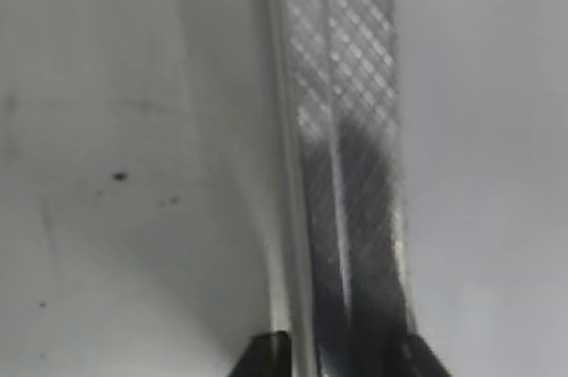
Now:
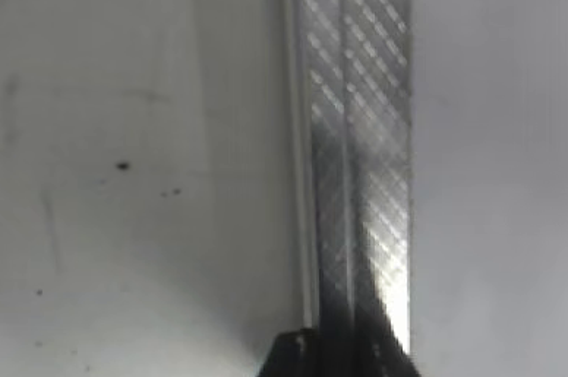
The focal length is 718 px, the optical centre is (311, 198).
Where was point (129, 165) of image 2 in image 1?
[125, 176]
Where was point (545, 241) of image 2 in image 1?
[554, 243]
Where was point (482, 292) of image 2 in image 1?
[491, 296]
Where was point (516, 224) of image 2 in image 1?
[523, 226]
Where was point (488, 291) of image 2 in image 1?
[497, 295]
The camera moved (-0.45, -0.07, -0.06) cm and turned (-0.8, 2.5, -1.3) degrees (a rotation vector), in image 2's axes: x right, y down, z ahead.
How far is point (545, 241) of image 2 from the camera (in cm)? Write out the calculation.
Same point in image 1: (554, 243)
Lens distortion: small
Without the rotation = (554, 243) rotated by (0.8, -2.5, 1.3) degrees = (518, 237)
Parallax in x = 518 − 545 = -27 px
Pixels from centre = 518 − 311 = 207 px
Depth = (focal length × move right − pixels from centre × move ahead) / parallax = (718 × (-0.45) − 207 × (-0.06)) / (-27) = (-323.1 − (-12.42)) / (-27) = -310.68 / (-27) = 11.5 cm
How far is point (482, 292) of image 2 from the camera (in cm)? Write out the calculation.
Same point in image 1: (491, 296)
Lens distortion: small
Without the rotation = (491, 296) rotated by (0.8, -2.5, 1.3) degrees = (456, 289)
Parallax in x = 456 − 482 = -26 px
Pixels from centre = 456 − 311 = 145 px
Depth = (focal length × move right − pixels from centre × move ahead) / parallax = (718 × (-0.45) − 145 × (-0.06)) / (-26) = (-323.1 − (-8.7)) / (-26) = -314.4 / (-26) = 12.1 cm
